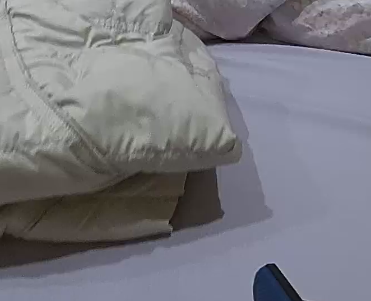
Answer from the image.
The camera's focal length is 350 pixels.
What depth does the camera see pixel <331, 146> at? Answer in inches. approx. 11.0 inches
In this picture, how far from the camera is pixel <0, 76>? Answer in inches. approx. 7.3 inches
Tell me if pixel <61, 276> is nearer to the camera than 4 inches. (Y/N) N
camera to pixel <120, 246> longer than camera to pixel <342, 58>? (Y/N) N
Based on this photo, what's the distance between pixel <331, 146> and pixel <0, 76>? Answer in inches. approx. 10.2 inches
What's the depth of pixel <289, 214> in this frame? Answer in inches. approx. 9.0 inches
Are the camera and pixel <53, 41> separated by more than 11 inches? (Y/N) N
